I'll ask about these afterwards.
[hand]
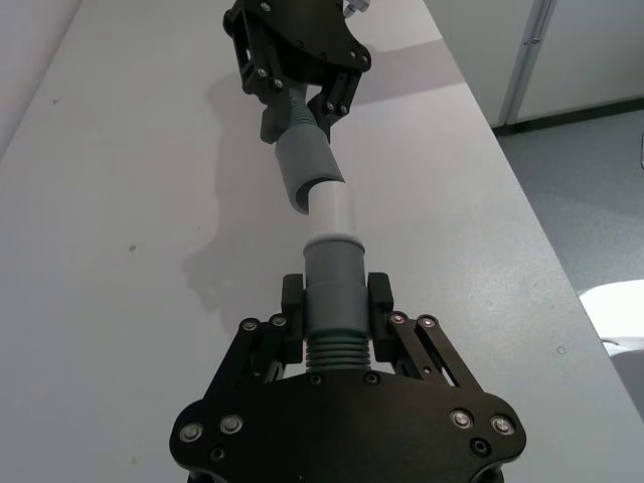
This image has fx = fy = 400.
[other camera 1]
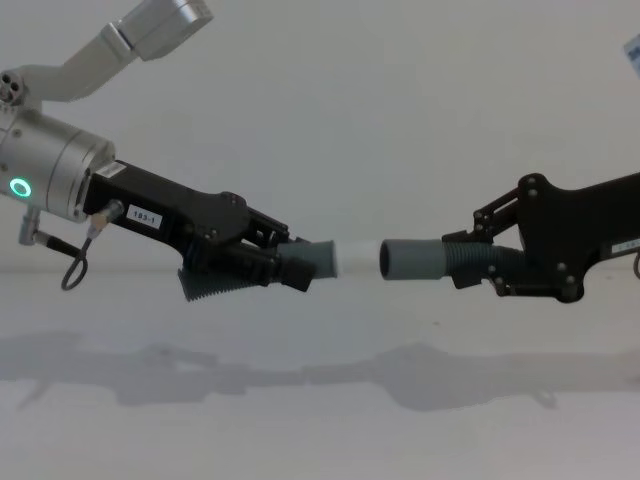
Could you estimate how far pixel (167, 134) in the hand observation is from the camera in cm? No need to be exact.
38
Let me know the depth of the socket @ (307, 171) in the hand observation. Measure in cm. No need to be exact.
19
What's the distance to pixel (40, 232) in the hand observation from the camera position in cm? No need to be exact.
31
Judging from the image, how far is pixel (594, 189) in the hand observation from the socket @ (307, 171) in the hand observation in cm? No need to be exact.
126
